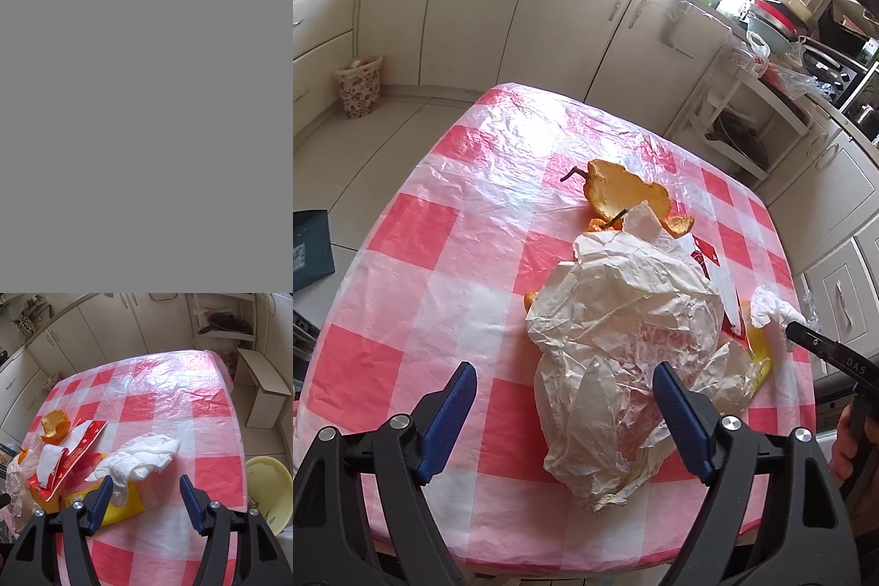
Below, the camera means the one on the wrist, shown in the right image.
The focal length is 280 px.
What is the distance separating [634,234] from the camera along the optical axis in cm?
18.4

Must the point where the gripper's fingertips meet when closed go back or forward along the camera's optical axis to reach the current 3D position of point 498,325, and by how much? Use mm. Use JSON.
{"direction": "forward", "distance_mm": 32}

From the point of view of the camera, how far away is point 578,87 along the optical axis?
0.868 m

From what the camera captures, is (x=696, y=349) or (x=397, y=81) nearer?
(x=696, y=349)

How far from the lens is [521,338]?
164mm

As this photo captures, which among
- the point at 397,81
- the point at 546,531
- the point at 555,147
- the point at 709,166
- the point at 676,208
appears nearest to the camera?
the point at 546,531

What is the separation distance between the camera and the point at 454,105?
888mm

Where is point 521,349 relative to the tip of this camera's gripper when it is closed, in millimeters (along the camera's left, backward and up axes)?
(27, -31, 1)

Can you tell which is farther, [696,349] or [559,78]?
[559,78]

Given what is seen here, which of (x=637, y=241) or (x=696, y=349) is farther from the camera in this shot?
(x=637, y=241)

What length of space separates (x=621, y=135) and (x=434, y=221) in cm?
26.7

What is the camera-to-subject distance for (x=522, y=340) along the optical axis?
0.163 meters

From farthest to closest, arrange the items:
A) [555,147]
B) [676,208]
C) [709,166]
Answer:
[709,166], [676,208], [555,147]

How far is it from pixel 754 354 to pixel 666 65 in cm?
103.9

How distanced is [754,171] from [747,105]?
0.295 m

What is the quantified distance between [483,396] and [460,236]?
0.360 ft

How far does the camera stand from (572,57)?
751 millimetres

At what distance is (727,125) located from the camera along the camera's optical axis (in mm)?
810

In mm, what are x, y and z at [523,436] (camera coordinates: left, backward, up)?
(33, -137, -80)

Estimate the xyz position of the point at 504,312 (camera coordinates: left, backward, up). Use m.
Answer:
(0.050, -0.167, -0.012)

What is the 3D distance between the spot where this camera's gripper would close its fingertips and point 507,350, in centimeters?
4.4

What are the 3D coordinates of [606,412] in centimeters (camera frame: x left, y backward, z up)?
(-0.9, -10.3, -4.7)

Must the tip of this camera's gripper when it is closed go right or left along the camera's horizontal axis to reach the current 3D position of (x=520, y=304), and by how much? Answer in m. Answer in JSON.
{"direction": "left", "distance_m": 0.031}

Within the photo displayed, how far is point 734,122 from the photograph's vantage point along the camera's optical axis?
32.10 inches

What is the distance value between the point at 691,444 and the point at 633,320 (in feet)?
0.209

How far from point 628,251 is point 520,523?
16.1 cm

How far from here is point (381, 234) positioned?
0.153 m
